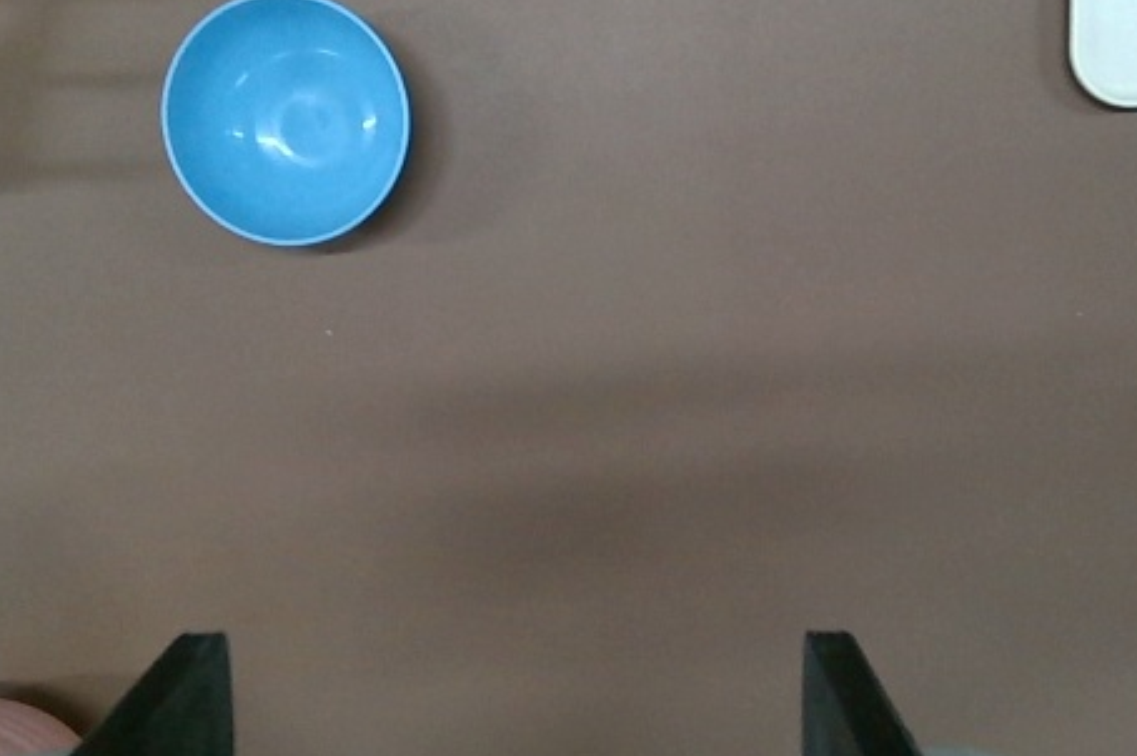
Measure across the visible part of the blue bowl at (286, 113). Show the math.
Physical size ~ 12.9 cm
Opposite edges: (164, 117), (409, 117)
Apparent size = 409 - 164 = 245 px
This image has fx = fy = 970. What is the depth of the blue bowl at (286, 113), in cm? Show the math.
Depth = focal length * physical size / apparent size = 970 * 12.9 / 245 = 51.1 cm
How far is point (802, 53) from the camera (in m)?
0.55
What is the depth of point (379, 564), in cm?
59.9
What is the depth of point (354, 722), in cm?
61.3
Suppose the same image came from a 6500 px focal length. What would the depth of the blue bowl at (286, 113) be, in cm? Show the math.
Depth = focal length * physical size / apparent size = 6500 * 12.9 / 245 = 342.2 cm
